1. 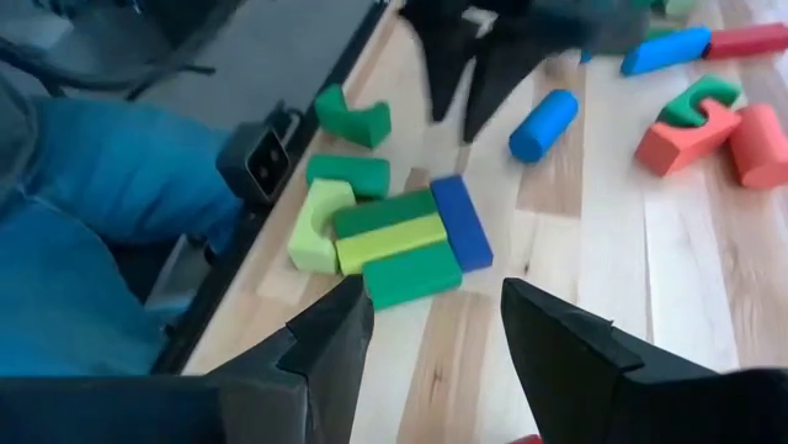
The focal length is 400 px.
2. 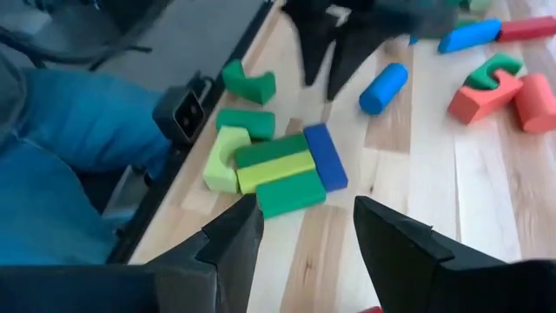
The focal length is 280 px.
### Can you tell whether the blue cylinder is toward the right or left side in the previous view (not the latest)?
right

